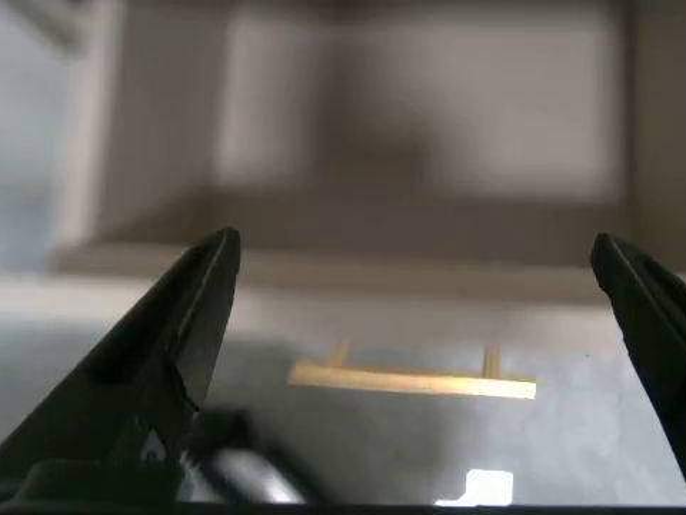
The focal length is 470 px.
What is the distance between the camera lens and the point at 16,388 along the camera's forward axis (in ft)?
2.594

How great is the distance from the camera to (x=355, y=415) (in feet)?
2.200

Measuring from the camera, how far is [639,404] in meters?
0.588

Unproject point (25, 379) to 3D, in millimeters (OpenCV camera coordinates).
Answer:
(-503, 195, 789)

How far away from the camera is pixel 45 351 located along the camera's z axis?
78.9 centimetres

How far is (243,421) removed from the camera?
684mm

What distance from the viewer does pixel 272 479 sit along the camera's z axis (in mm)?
671

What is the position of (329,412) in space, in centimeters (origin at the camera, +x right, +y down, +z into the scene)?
(-1.8, 22.4, 67.9)

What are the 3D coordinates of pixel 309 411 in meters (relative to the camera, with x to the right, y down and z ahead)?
(-0.047, 0.222, 0.682)

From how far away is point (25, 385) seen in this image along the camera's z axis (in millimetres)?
787

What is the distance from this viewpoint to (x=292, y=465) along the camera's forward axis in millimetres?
668

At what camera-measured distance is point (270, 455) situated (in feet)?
2.201
